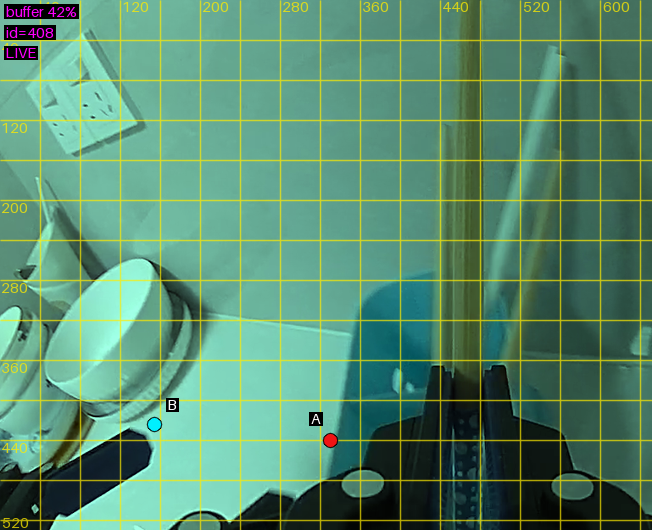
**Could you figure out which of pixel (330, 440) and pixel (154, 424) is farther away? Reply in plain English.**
Out of pixel (330, 440) and pixel (154, 424), the one further from the camera is pixel (154, 424).

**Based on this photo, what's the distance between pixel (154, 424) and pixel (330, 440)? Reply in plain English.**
The distance of pixel (154, 424) from pixel (330, 440) is about 23.1 cm.

